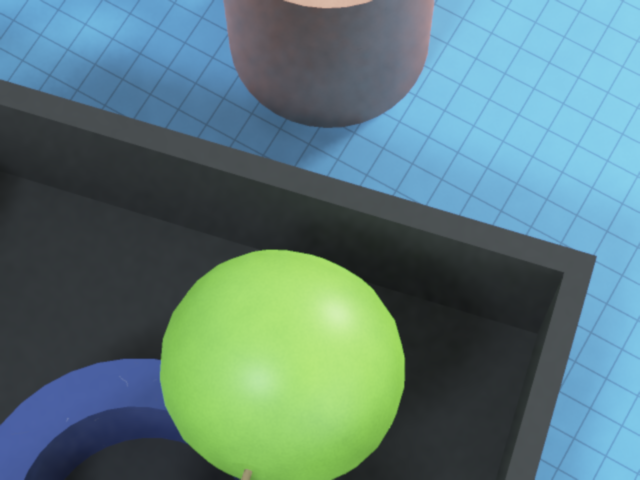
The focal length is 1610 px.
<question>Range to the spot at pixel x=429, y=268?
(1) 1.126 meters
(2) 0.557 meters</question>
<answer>2</answer>
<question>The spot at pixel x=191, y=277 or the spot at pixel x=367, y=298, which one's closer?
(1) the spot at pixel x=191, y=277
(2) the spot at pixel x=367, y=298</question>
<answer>2</answer>
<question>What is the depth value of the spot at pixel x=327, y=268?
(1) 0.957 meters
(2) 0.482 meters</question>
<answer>2</answer>
